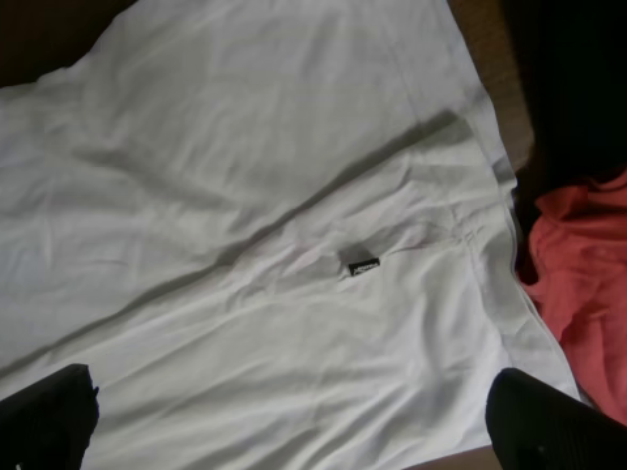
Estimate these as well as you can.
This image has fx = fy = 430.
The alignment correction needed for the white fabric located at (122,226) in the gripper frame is 9.9 centimeters left and 2.6 centimeters down.
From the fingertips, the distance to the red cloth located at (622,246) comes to 18.4 centimeters.
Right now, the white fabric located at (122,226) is 18.3 centimeters from the gripper tips.
